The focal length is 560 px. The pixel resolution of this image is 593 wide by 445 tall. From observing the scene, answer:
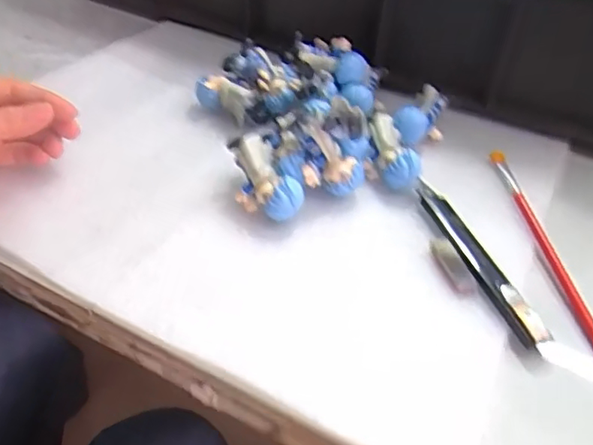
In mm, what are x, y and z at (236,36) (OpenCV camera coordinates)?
(-58, -182, 540)

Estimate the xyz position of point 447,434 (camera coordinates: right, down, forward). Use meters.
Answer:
(0.068, 0.095, 0.259)

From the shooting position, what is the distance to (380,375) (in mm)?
277

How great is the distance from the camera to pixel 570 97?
1.412ft

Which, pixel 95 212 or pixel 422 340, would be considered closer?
pixel 422 340

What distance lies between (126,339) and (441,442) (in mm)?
164

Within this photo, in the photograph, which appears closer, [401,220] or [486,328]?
[486,328]

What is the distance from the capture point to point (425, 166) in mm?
427

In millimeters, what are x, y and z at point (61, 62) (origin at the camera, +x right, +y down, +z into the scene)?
(-216, -148, 515)

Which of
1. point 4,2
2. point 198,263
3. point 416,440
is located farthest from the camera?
point 4,2

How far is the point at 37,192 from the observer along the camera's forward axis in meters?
0.361

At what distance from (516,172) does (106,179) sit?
29.0 cm

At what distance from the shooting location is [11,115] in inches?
13.21

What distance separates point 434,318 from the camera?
30.8 cm

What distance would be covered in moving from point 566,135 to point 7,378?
19.69 inches

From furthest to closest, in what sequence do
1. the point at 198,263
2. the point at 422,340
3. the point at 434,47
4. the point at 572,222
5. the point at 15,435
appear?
1. the point at 434,47
2. the point at 15,435
3. the point at 572,222
4. the point at 198,263
5. the point at 422,340

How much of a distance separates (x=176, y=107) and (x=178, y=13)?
0.610 ft

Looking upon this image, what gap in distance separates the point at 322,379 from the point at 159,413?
0.236m

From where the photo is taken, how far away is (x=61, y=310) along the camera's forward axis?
31.9 centimetres

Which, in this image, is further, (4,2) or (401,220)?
(4,2)

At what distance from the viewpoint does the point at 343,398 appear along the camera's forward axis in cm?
26.4

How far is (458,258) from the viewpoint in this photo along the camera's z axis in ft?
1.086

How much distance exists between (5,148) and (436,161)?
0.304 metres
